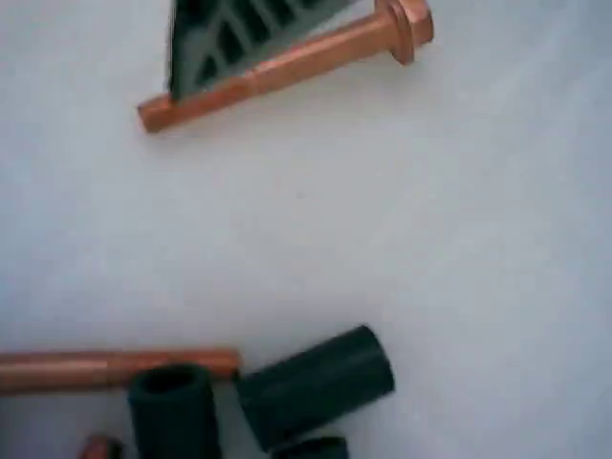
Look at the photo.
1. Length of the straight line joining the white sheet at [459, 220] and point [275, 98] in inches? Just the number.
4.9
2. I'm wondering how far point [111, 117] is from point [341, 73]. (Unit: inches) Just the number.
5.1
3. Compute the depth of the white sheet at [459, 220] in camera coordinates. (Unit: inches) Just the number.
9.7
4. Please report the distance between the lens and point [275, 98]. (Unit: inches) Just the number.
9.5
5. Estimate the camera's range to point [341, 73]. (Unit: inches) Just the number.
9.6
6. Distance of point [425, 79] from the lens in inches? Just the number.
9.7
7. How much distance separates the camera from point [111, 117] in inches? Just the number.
9.3
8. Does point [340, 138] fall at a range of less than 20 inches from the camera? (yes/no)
Yes.
